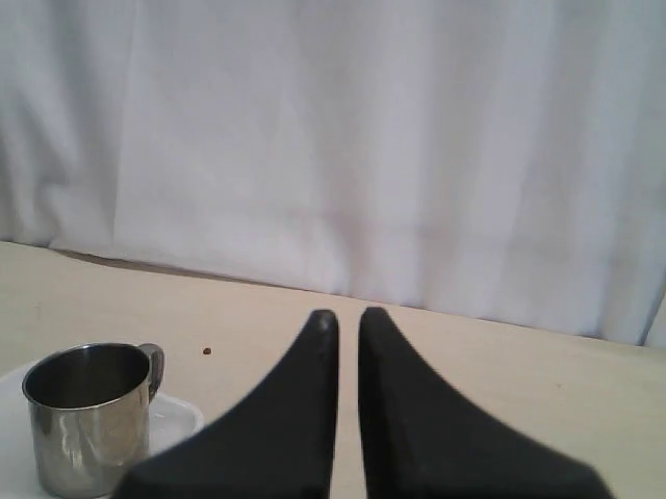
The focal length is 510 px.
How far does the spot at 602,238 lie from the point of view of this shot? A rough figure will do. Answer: 69 cm
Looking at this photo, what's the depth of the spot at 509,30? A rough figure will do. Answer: 62 cm
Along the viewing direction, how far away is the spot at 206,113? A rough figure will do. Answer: 70 cm
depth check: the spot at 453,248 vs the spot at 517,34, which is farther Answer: The spot at 453,248
